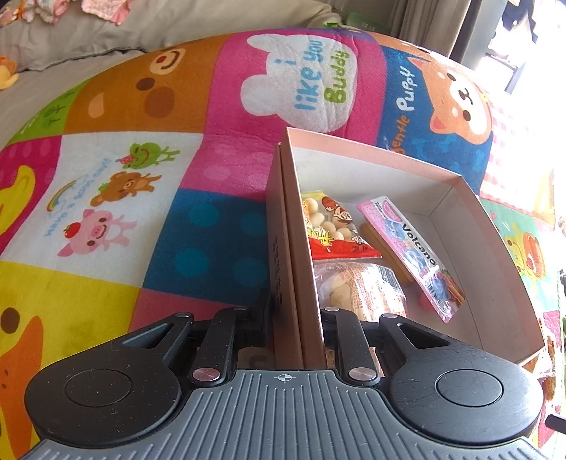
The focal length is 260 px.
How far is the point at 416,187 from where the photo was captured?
233mm

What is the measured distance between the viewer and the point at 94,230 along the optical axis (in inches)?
6.89

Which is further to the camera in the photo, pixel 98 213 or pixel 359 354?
pixel 98 213

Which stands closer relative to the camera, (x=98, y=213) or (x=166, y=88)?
(x=98, y=213)

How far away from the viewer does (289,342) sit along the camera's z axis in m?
0.105

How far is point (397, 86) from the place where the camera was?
26.8 cm

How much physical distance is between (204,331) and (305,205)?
14.3 cm

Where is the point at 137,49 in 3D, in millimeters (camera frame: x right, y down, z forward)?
(-510, -636, 643)

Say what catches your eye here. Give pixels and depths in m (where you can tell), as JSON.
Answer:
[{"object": "pink cardboard box", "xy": [460, 219], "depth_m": 0.225}, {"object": "grey sofa", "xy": [105, 32]}, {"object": "clear-wrapped bun", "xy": [360, 289]}, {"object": "red biscuit packet", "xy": [332, 226], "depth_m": 0.201}]

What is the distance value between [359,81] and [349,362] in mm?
300

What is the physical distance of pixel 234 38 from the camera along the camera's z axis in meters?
0.256

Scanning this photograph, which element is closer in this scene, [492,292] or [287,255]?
[287,255]

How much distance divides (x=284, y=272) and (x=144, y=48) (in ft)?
3.163

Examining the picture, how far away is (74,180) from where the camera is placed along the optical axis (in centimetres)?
22.6

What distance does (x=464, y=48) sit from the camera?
473 millimetres

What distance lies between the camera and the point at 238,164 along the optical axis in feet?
0.819

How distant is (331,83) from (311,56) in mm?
41

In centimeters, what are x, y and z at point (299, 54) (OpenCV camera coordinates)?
(1.7, -20.6, 25.4)
